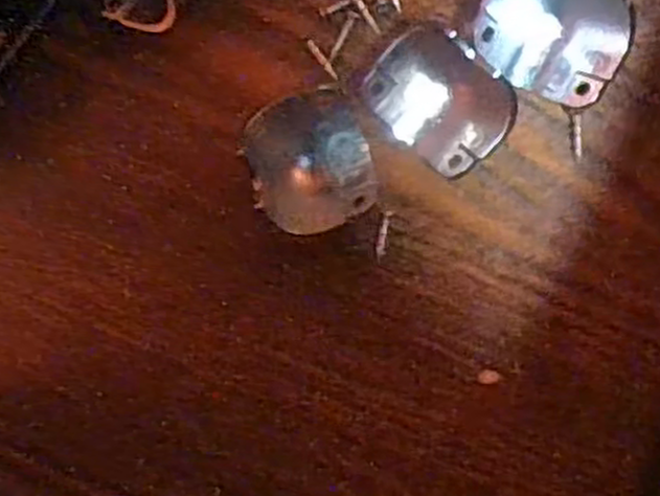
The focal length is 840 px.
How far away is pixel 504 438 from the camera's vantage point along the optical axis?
21.5 centimetres

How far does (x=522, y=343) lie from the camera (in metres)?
0.214

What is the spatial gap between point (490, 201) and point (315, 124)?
0.050m

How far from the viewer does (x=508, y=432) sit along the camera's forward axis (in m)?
0.215

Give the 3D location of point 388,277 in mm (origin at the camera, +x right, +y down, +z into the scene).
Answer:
(16, 8, 222)

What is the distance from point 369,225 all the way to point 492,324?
0.041m

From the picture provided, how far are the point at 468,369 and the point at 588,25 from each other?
9.2cm

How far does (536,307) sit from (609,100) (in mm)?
56

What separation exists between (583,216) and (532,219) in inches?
0.50

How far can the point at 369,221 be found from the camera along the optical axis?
0.725ft

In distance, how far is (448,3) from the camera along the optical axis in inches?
8.54

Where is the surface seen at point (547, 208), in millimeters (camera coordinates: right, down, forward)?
(56, -10, 213)

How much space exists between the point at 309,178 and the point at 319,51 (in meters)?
0.034

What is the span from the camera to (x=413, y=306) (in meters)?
0.222

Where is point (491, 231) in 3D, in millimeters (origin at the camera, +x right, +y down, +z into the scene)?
(42, -4, 216)

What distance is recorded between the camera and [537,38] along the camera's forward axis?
204mm

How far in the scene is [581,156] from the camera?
210 mm

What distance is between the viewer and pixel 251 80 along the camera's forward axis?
0.732 feet
